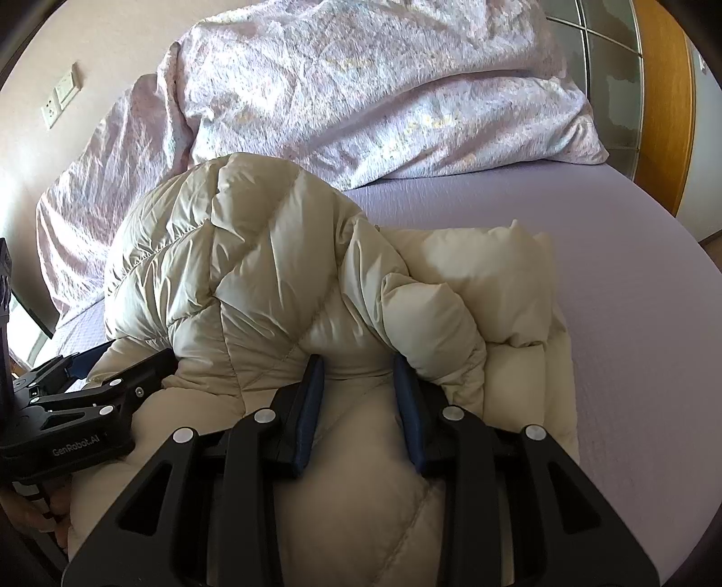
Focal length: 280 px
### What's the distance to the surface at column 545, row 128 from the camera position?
The surface at column 545, row 128 has a depth from the camera of 25 cm.

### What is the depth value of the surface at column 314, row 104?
The picture puts the surface at column 314, row 104 at a depth of 26 cm.

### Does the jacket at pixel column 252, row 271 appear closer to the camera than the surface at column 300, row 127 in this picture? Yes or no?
yes

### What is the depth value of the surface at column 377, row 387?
The surface at column 377, row 387 sits 11 cm from the camera.

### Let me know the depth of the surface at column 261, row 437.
Measured from the camera, the surface at column 261, row 437 is 7 cm away.

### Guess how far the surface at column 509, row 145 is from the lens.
The camera is separated from the surface at column 509, row 145 by 26 cm.

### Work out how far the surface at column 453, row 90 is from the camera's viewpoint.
The distance between the lens and the surface at column 453, row 90 is 25 cm.

